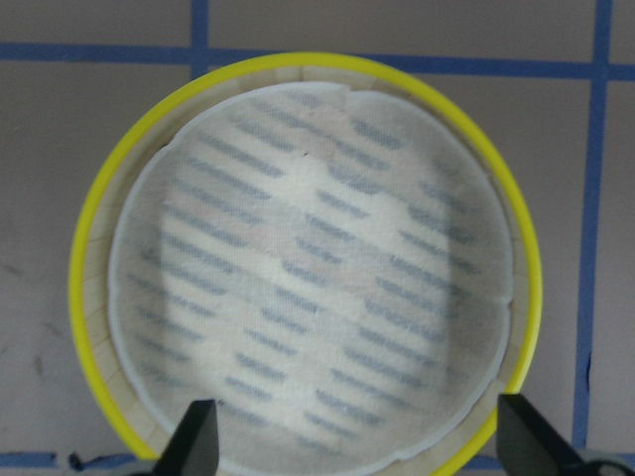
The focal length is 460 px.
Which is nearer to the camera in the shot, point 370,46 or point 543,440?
point 543,440

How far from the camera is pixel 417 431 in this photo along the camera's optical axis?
0.852 feet

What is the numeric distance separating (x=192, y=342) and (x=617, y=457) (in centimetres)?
26.9

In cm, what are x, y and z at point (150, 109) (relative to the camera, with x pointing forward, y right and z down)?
(26.1, -9.9, -7.1)

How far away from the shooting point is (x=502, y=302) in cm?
25.9

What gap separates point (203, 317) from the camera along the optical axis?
0.257 m

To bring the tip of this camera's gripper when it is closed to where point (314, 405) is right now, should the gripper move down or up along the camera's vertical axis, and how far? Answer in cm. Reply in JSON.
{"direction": "down", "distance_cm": 3.6}

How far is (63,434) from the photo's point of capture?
0.274 metres

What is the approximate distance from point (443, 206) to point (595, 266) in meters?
0.101

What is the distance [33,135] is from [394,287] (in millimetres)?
224

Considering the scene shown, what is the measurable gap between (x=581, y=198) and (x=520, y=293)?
0.071 meters

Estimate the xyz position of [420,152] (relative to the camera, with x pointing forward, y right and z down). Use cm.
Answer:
(26.3, 5.5, -4.8)

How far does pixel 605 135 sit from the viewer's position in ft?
0.882

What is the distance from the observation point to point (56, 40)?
0.842ft

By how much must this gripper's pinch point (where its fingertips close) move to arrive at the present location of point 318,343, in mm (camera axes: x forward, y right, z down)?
(99, -13, 1)

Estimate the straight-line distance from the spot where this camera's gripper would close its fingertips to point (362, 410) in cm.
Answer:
10.9

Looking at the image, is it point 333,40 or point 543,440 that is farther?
point 333,40

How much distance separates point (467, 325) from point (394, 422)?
0.228ft

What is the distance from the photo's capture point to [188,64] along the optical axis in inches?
10.19

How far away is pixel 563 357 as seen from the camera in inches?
10.93

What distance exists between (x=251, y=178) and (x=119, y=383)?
13.3 cm

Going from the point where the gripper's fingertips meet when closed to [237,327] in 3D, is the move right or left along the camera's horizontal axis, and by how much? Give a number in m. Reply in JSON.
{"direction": "left", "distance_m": 0.059}

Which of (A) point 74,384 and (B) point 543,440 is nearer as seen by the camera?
(B) point 543,440

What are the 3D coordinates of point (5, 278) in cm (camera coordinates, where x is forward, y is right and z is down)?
(26.6, -18.6, 2.5)

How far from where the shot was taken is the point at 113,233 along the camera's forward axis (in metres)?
0.253
